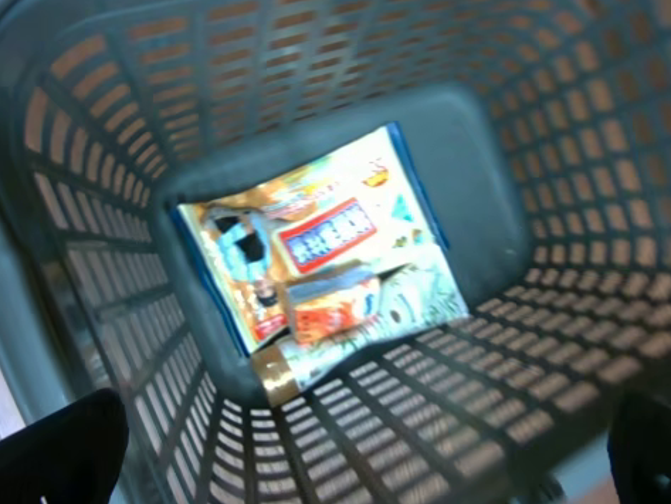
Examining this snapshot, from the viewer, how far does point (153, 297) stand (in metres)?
0.319

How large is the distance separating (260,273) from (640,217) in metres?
0.321

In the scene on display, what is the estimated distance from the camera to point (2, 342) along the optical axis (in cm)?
16.3

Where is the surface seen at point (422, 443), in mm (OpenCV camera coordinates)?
(54, 118, 281)

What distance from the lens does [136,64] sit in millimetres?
237

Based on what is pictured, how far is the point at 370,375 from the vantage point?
405 mm

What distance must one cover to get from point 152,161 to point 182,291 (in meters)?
0.114

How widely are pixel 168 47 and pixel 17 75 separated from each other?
0.071 m

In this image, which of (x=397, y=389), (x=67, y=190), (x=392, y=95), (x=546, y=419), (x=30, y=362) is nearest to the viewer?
(x=30, y=362)

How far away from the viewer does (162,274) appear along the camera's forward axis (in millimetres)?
375

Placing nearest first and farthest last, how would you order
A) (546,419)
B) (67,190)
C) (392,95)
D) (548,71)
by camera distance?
(67,190) < (546,419) < (548,71) < (392,95)

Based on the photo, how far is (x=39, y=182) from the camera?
20.2 centimetres

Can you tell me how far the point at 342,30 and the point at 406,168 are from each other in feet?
0.598

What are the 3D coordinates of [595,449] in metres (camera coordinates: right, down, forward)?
(0.131, 0.099, 0.223)

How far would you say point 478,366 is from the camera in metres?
0.348

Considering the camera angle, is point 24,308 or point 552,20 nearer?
point 24,308

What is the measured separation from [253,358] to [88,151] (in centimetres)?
20.6

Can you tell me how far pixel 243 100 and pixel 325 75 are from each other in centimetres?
6.5

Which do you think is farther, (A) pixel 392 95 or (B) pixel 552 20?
(A) pixel 392 95

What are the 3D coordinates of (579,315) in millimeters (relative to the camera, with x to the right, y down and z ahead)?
(197, 52, 361)

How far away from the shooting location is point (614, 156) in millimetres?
374

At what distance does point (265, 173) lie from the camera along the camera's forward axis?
0.436 meters

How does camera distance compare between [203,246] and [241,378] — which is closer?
[203,246]
